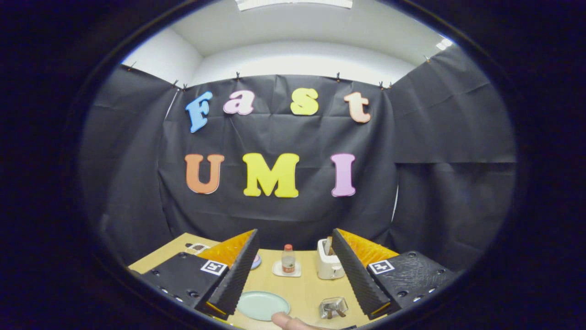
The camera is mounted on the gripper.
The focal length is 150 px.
sensor-to-spot at pixel (190, 184) distance ... 84 cm
range to the spot at pixel (229, 156) ... 88 cm
measured depth of the spot at pixel (366, 164) ... 90 cm
the spot at pixel (212, 92) z distance from camera ... 90 cm
distance from camera to the spot at pixel (238, 192) ... 88 cm
lens-to-spot at pixel (367, 208) distance ... 88 cm
